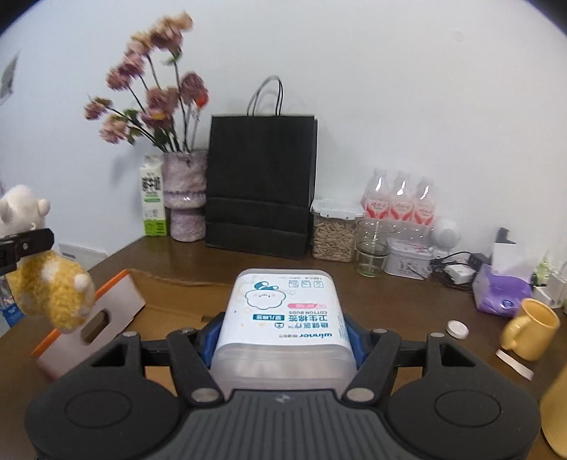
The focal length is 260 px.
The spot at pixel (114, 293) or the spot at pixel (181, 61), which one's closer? the spot at pixel (114, 293)
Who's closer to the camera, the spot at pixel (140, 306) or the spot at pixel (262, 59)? The spot at pixel (140, 306) is nearer the lens.
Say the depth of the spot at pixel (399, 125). The spot at pixel (399, 125) sits about 549 mm away.
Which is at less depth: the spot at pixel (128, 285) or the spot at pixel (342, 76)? The spot at pixel (128, 285), I think.
